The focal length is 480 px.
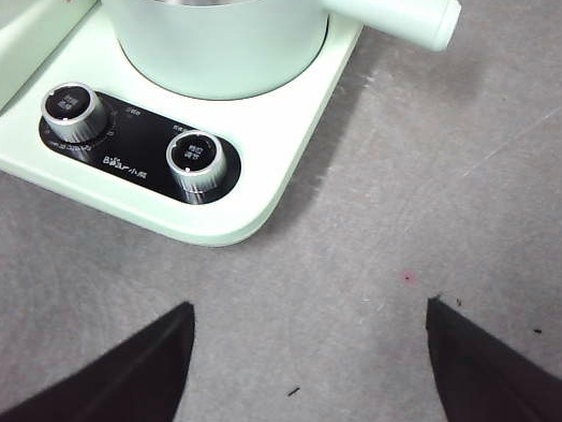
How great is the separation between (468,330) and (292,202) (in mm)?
259

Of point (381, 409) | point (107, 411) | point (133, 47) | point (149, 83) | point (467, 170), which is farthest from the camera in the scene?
point (467, 170)

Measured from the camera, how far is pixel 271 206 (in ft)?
0.999

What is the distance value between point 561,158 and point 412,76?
0.135 meters

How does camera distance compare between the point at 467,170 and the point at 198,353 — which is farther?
the point at 467,170

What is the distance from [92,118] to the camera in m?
0.302

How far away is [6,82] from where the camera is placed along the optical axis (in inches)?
12.49

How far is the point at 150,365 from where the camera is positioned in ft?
0.318

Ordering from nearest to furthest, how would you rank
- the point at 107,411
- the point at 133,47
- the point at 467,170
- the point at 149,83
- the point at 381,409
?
1. the point at 107,411
2. the point at 381,409
3. the point at 133,47
4. the point at 149,83
5. the point at 467,170

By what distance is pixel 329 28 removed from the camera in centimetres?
35.4

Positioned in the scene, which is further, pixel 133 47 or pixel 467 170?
pixel 467 170

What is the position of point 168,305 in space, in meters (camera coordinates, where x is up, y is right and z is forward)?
(-0.062, -0.073, 0.325)

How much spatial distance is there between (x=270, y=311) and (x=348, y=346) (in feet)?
0.179

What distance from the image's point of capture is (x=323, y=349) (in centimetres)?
31.0

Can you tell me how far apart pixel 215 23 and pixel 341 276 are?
0.179m

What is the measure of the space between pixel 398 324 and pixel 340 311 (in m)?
0.039

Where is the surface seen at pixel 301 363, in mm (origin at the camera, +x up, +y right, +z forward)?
(-96, 13, 306)

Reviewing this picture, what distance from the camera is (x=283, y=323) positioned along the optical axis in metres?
0.318

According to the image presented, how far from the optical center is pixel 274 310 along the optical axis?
32.1 cm

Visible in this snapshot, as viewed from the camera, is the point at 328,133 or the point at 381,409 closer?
the point at 381,409

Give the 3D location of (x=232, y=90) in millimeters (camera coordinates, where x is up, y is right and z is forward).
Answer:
(80, -32, 321)

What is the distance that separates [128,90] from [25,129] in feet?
0.222

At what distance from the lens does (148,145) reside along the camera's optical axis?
1.022ft
